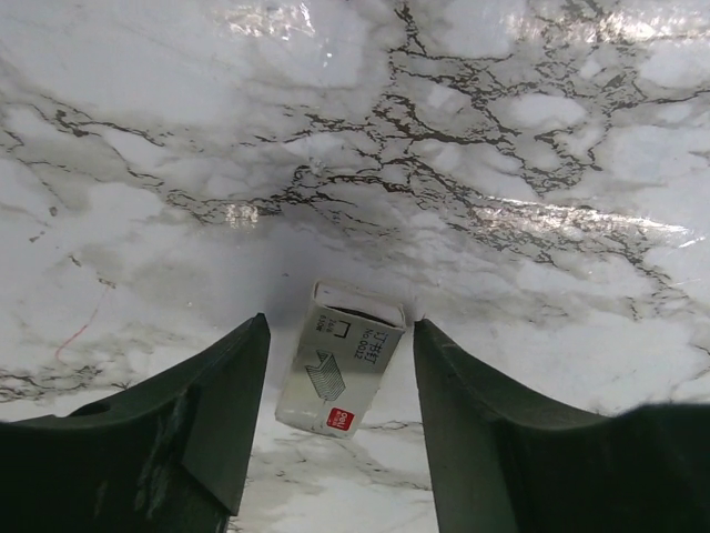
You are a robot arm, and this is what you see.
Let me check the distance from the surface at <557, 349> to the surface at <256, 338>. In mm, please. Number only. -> 109
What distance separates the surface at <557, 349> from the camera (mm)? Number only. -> 161
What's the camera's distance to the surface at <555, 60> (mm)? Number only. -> 116
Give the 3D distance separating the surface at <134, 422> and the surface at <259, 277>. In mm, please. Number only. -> 89
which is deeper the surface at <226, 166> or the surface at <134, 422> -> surface at <226, 166>
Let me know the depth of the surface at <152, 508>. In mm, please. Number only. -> 68
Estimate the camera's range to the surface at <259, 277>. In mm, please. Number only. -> 149
